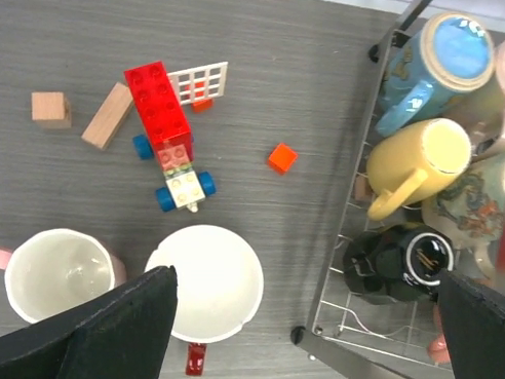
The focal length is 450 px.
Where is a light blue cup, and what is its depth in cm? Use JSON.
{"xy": [439, 69], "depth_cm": 42.5}
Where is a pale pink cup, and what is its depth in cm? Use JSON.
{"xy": [62, 267], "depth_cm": 43.6}
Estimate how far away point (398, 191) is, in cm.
44.2
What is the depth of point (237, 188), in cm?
52.6
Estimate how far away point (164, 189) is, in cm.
48.3
